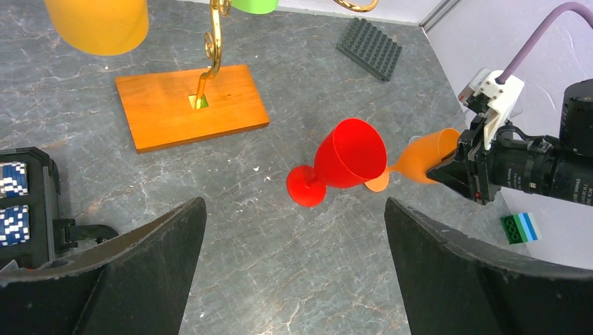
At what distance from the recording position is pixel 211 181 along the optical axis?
0.464 m

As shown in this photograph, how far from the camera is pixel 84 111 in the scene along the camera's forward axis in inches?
16.82

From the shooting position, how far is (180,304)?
11.5 centimetres

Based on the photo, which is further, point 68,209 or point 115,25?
point 68,209

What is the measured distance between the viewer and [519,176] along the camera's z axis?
32.6cm

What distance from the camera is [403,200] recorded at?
604 millimetres

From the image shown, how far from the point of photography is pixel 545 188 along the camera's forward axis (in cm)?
31.3

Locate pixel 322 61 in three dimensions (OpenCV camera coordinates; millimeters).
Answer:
(45, -230, 651)

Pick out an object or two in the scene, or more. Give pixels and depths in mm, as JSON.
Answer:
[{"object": "small green-blue brick", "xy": [519, 227], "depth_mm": 674}]

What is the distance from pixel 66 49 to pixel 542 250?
3.412 ft

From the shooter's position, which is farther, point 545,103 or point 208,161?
point 545,103

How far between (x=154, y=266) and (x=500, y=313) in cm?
9.4

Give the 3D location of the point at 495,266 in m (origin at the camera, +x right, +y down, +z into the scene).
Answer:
(0.045, 0.023, 0.070)

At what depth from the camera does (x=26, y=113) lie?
1.304 feet

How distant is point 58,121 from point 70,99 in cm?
3.8

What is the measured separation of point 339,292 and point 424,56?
0.664 metres

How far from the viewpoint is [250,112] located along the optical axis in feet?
1.676

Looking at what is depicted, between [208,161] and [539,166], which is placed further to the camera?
[208,161]
